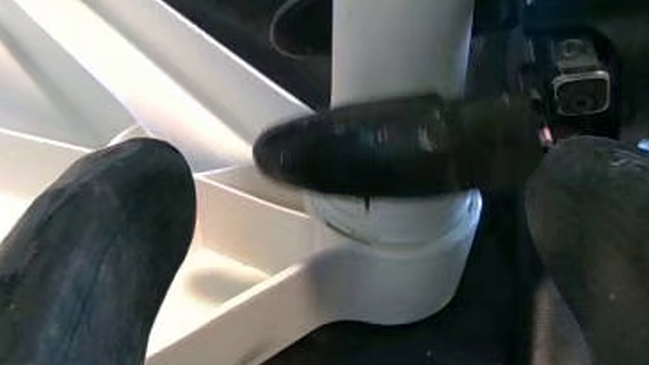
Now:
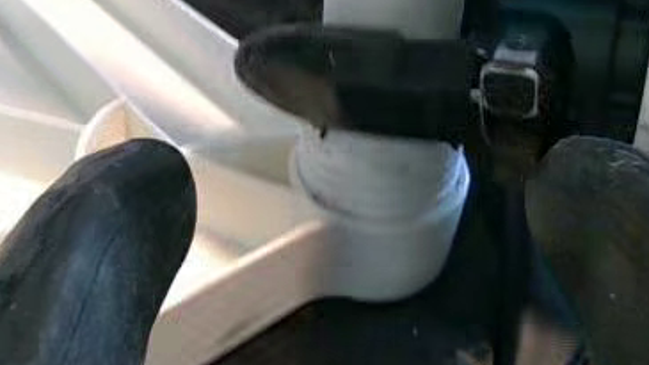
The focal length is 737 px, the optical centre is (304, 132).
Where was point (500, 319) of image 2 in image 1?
[513, 342]
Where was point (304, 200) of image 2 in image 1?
[319, 226]
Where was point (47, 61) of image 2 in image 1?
[62, 85]
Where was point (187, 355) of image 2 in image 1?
out of view
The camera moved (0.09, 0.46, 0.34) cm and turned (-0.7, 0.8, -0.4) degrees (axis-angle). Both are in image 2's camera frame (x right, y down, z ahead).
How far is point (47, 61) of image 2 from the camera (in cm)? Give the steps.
Match in image 1: (62, 85)
Lens distortion: small
With the camera's turn undone = (62, 85) rotated by (0.7, -0.8, 0.4) degrees = (51, 74)
Parallax in y = 74 − 61 = 13 px
Pixels from centre = 74 − 132 = -58 px
Depth = (focal length × move down − pixels from centre × move ahead) / parallax = (737 × 0.46 − (-58) × 0.34) / 13 = (339.02 − (-19.72)) / 13 = 358.74 / 13 = 27.6 cm
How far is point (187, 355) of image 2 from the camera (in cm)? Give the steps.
Match in image 1: out of view, so can't triangulate
Depth ≈ 18.4 cm
